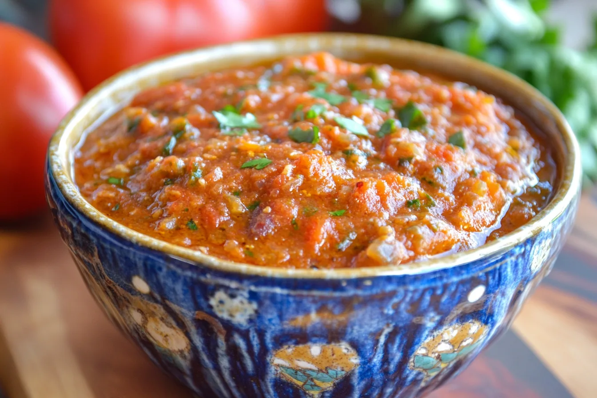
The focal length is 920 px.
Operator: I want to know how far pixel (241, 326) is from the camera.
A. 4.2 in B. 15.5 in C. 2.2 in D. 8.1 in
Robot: D. 8.1 in
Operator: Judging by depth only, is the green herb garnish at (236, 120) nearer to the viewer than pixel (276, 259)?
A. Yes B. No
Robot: B. No
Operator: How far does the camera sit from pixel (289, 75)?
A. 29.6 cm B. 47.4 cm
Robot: A. 29.6 cm
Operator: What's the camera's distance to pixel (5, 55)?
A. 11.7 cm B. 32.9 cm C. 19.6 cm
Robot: B. 32.9 cm
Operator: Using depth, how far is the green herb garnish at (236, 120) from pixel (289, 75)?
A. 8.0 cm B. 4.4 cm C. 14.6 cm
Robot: B. 4.4 cm
